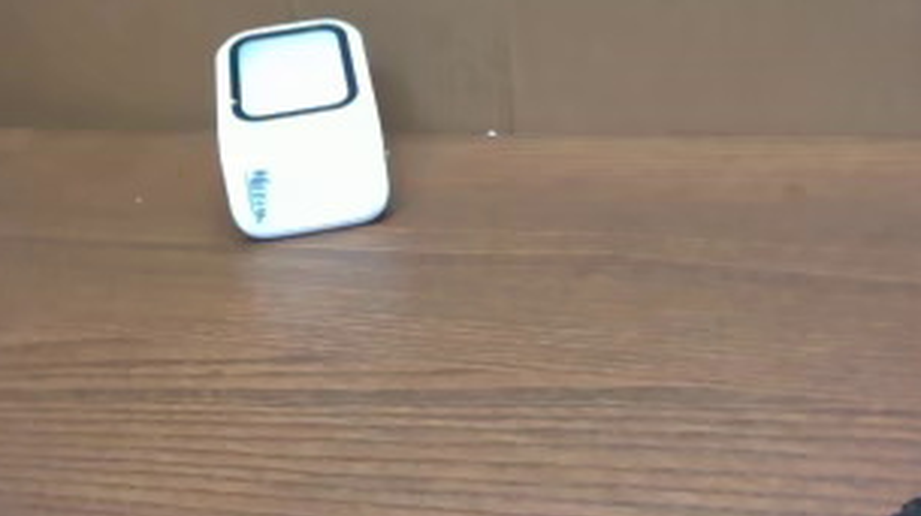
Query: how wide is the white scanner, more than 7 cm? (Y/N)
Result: Y
